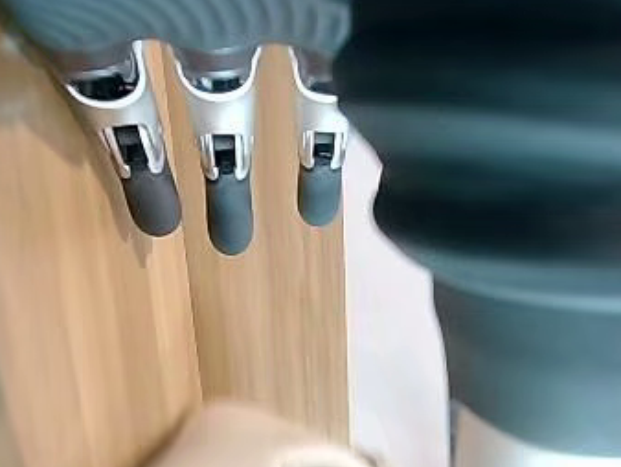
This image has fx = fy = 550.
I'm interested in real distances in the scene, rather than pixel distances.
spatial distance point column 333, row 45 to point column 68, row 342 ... 7.1 centimetres
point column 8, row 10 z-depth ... 6.9 centimetres
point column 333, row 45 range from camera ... 6.8 centimetres
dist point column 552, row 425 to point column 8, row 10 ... 7.8 centimetres
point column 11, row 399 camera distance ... 7.2 centimetres
